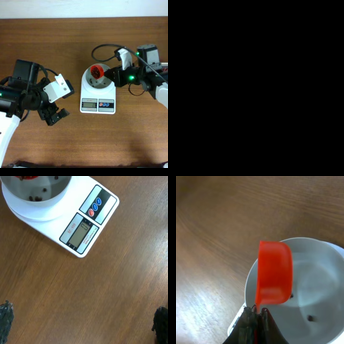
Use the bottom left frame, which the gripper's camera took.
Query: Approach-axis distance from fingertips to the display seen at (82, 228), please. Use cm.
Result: Around 23.4 cm forward.
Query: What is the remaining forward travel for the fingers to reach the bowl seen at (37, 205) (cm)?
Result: 19.6 cm more.
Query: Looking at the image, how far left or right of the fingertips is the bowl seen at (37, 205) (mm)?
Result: Should be 81 mm to the left.
